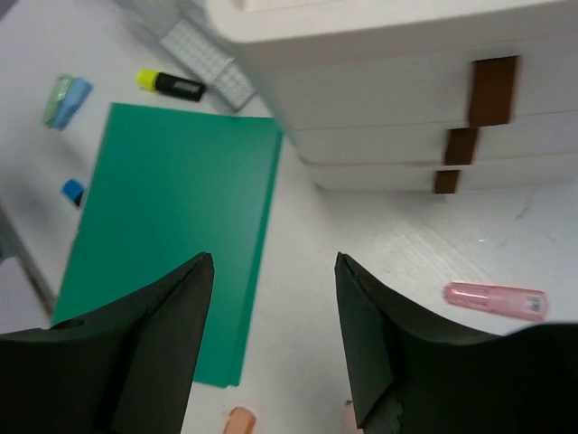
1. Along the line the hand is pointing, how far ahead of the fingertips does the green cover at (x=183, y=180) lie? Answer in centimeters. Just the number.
23.8
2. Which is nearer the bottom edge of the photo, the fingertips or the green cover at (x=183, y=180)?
the fingertips
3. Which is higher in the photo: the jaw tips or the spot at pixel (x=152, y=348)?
the jaw tips
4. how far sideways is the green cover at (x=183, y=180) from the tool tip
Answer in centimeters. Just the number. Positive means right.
-12.7
